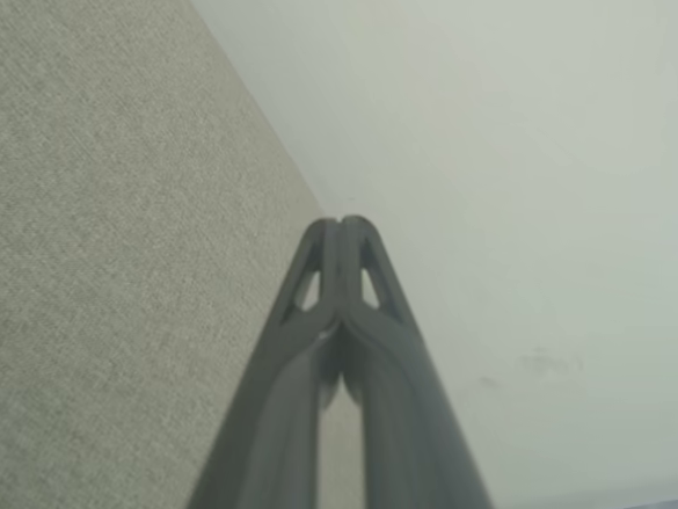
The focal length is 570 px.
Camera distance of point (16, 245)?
approx. 0.187 metres
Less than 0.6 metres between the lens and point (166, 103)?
yes
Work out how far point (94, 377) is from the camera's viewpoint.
approx. 0.203 metres
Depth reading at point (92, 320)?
approx. 0.207 metres
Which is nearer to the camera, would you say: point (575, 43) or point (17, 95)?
point (17, 95)
